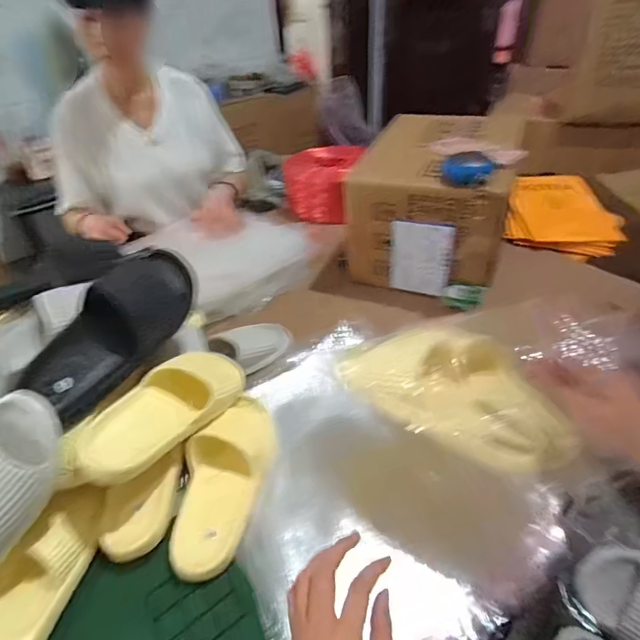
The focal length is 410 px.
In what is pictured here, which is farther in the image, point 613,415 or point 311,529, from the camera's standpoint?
point 311,529

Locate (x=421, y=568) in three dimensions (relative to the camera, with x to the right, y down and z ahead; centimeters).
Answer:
(11.4, 27.9, 45.9)

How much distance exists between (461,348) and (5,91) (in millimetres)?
2217

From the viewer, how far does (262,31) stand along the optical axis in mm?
2115

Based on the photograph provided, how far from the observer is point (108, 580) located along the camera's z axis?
0.47 metres

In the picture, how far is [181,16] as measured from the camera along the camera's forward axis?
1.97 meters

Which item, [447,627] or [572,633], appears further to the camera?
[572,633]

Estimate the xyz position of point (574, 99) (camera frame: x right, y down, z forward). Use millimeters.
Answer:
(860, -747, 1380)

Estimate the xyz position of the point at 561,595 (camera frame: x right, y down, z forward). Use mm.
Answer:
(309, 353, 522)

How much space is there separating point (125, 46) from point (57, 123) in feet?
0.82

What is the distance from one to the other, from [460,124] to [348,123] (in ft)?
5.93

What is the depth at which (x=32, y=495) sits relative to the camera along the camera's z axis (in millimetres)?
420

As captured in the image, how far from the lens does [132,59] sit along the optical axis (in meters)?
0.88

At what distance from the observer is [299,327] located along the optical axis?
0.77 metres

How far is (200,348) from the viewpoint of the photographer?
698mm

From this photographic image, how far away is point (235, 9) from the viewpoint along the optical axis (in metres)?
2.02

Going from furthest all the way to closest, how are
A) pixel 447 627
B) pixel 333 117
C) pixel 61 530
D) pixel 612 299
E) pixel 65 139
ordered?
1. pixel 333 117
2. pixel 65 139
3. pixel 612 299
4. pixel 61 530
5. pixel 447 627

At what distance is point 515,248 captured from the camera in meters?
0.93

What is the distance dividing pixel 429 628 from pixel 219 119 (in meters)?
1.14

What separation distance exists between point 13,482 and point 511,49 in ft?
9.59

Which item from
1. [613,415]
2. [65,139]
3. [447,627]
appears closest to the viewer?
[613,415]

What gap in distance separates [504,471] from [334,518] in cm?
21.8
